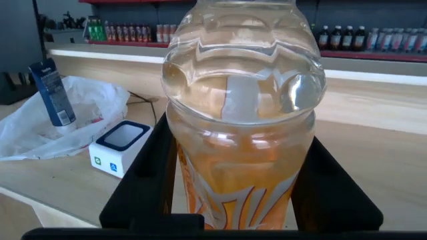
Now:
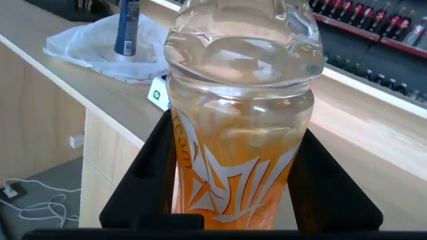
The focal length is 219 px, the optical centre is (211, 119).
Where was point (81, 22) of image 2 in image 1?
[22, 98]
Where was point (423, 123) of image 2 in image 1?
[367, 82]
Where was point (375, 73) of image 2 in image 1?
[331, 26]
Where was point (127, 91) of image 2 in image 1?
[70, 167]
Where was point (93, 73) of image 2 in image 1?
[32, 162]
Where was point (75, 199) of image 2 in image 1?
out of view
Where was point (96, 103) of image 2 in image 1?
[35, 200]
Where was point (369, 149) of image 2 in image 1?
[332, 121]
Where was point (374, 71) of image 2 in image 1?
[330, 25]
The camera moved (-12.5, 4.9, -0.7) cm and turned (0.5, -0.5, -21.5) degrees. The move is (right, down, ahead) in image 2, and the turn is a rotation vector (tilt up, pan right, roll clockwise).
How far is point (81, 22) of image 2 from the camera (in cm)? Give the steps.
In image 1: (22, 98)
Lens distortion: small
Without the rotation = (22, 98) rotated by (-0.5, 0.5, 21.5) degrees = (46, 33)
Disparity in x = 46 - 81 = -35 px
Pixels from centre = 46 - 211 = -165 px
Depth = (focal length * move right - pixels from centre * move ahead) / disparity = (219 * (-12.5) - (-165) * (-0.7)) / (-35) = (-2737.5 - 115.5) / (-35) = -2853 / (-35) = 81.5 cm
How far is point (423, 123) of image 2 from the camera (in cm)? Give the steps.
In image 1: (367, 82)
Lens distortion: small
Without the rotation = (367, 82) rotated by (-0.5, 0.5, 21.5) degrees = (372, 144)
Disparity in x = 372 - 423 = -51 px
Pixels from centre = 372 - 211 = 161 px
Depth = (focal length * move right - pixels from centre * move ahead) / disparity = (219 * (-12.5) - 161 * (-0.7)) / (-51) = (-2737.5 - (-112.7)) / (-51) = -2624.8 / (-51) = 51.5 cm
